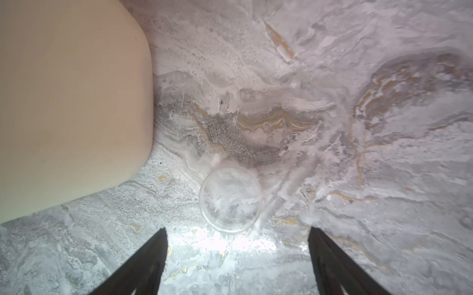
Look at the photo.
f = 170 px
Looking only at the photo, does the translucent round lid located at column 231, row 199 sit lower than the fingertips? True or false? False.
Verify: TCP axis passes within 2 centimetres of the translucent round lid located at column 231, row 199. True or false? False.
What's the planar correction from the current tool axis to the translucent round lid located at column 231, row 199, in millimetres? The sideways and vertical offset from the gripper's axis to the translucent round lid located at column 231, row 199 is 7 millimetres left and 44 millimetres down.
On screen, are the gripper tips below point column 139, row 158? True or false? True.
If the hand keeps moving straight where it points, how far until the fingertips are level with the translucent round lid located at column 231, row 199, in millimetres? Measured along the approach axis, the fingertips are short of the translucent round lid located at column 231, row 199 by 75 millimetres.
